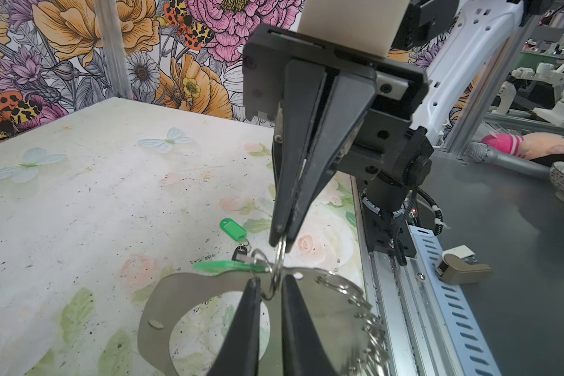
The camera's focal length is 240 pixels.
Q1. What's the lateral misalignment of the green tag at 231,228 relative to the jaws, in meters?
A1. Left: 0.064 meters

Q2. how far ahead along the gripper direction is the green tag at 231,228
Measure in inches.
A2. 8.7 inches

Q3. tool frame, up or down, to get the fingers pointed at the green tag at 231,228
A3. Down

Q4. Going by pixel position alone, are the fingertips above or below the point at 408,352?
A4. Above

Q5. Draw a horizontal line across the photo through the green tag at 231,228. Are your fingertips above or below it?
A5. Below

